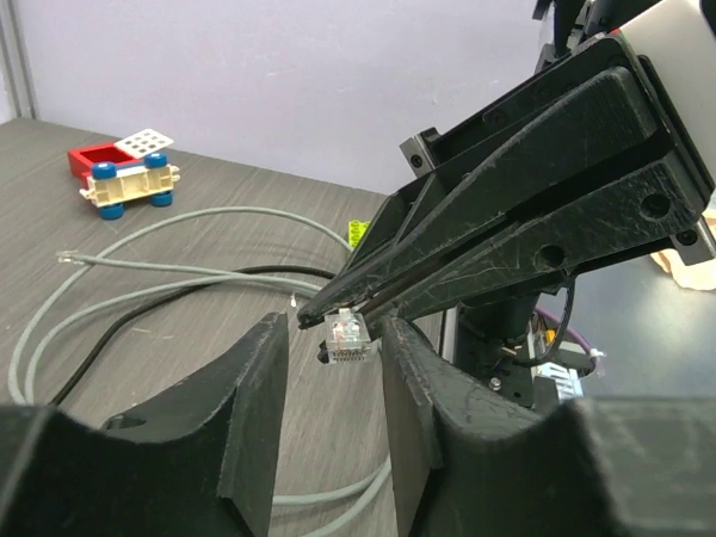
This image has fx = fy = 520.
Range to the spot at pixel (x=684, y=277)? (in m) Approx. 0.661 meters.
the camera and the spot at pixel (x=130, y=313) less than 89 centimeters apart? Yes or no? Yes.
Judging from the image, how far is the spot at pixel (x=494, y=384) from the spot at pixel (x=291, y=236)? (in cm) Approx. 29.9 centimeters.
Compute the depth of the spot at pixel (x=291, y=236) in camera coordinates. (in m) Approx. 0.624 meters.
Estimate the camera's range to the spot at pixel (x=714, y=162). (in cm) Approx. 15.6 centimeters.
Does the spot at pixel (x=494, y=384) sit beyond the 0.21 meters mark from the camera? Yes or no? Yes.
